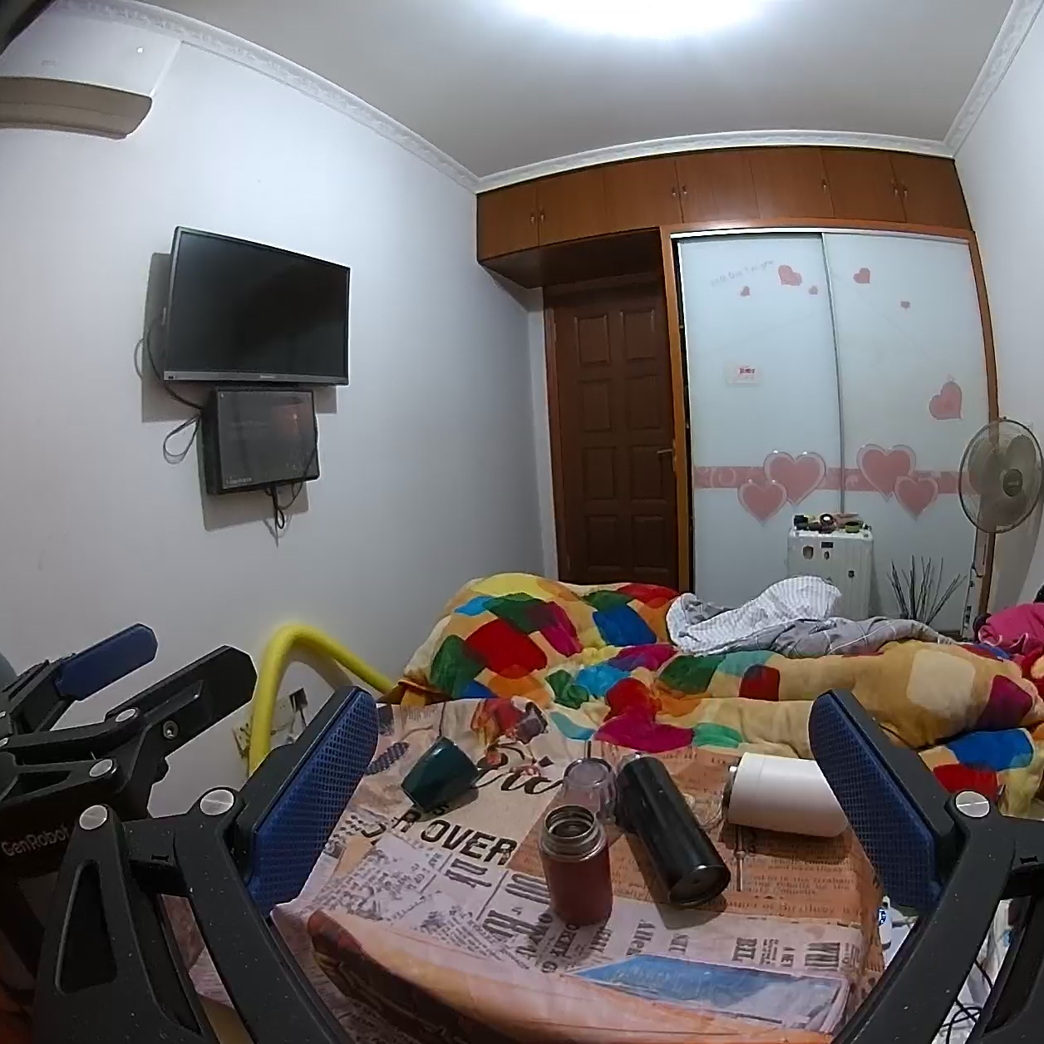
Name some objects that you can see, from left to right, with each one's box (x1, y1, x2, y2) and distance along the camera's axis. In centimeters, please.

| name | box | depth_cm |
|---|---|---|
| black flat-screen television | [162, 228, 350, 385] | 109.9 |
| brown wooden door | [477, 183, 539, 259] | 233.8 |
| brown wooden door | [536, 169, 609, 244] | 221.1 |
| red thermos bottle | [539, 805, 613, 925] | 36.9 |
| brown wooden door | [550, 284, 678, 588] | 303.8 |
| clear glass cup | [555, 757, 615, 822] | 50.2 |
| brown wooden door | [600, 157, 682, 232] | 208.0 |
| black thermos bottle | [615, 756, 731, 906] | 49.3 |
| brown wooden door | [676, 150, 758, 223] | 195.8 |
| white cylindrical bottle | [724, 752, 848, 837] | 46.1 |
| brown wooden door | [746, 147, 833, 219] | 183.0 |
| brown wooden door | [821, 148, 906, 222] | 170.7 |
| brown wooden door | [890, 153, 970, 229] | 159.2 |

